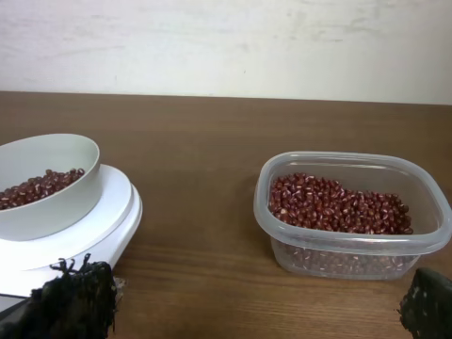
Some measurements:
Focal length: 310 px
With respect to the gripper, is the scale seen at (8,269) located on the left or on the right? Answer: left
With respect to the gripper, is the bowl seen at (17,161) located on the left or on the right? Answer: left
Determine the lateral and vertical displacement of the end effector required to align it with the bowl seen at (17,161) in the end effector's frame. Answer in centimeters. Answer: left 25.4 centimeters, then down 5.0 centimeters
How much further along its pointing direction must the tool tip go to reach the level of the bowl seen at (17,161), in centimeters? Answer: 21.1 centimeters
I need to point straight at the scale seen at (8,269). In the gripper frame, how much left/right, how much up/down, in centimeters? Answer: left 21.6 centimeters, then down 11.2 centimeters
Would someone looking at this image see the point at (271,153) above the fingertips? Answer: yes
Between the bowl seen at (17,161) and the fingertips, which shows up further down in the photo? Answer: the fingertips
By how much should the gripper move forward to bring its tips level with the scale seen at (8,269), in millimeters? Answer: 123 millimeters
